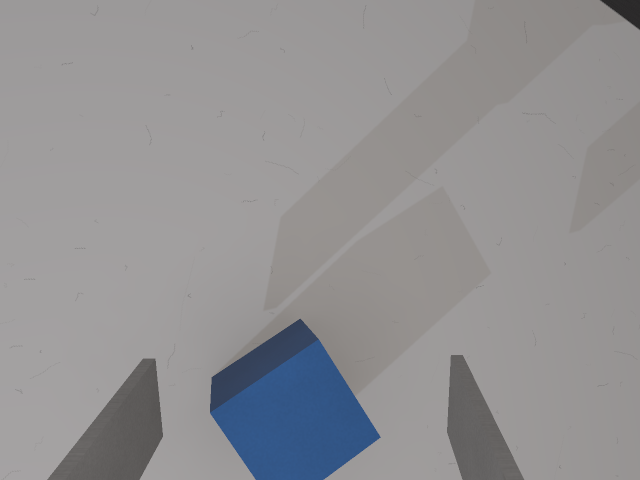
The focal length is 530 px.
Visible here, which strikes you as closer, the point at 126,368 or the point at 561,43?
the point at 126,368

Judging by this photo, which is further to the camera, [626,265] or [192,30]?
[626,265]

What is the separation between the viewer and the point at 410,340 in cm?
18.5

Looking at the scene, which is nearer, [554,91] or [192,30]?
[192,30]

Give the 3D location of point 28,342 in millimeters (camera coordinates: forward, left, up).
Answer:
(163, 86, -31)

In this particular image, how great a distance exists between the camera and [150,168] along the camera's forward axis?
16.8 cm

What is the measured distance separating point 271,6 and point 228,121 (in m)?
0.041

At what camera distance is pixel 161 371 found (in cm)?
17.0

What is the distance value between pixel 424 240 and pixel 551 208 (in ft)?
0.173

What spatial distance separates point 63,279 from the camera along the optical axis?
164mm

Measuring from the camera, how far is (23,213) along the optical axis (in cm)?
16.2

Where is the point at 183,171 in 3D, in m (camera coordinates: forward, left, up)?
(0.170, 0.043, 0.022)

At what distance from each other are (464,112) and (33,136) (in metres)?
0.140

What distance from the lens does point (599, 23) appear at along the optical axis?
197mm

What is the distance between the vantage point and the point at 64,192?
0.538ft

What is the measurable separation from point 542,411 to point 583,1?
6.19 inches

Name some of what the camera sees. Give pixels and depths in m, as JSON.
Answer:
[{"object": "block", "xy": [290, 409], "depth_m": 0.144}]

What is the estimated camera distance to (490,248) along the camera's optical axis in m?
0.190
